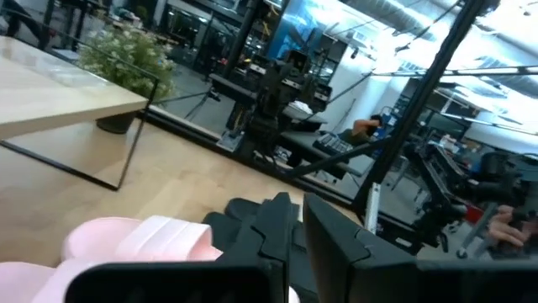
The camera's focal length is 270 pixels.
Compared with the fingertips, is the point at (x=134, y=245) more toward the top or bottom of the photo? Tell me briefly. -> The point at (x=134, y=245) is nearer the bottom of the photo than the fingertips.
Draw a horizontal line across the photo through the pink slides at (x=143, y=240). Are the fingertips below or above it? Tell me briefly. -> In the photo, the fingertips are above the pink slides at (x=143, y=240).
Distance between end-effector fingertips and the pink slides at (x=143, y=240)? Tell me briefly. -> Around 213 mm to the pink slides at (x=143, y=240).
